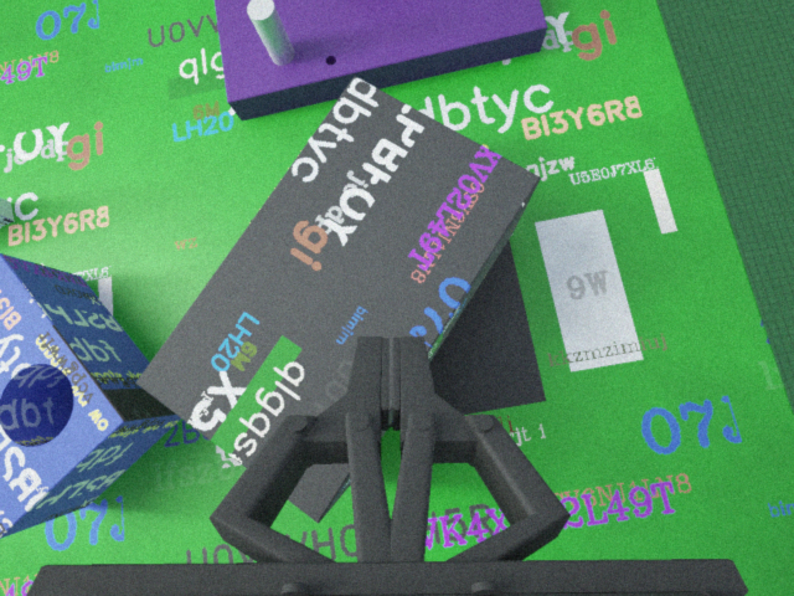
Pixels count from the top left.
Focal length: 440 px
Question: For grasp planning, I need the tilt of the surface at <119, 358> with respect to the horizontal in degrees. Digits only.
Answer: 90

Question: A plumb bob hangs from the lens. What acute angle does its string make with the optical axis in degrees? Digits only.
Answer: 11

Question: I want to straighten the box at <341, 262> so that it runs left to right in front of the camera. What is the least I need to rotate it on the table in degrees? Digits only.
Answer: 57

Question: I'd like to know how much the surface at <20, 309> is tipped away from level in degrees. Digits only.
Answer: 0

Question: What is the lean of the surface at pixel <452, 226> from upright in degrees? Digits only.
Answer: 90

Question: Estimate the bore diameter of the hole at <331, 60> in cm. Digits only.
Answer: 0.6

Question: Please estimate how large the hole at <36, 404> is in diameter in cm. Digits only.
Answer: 3.6

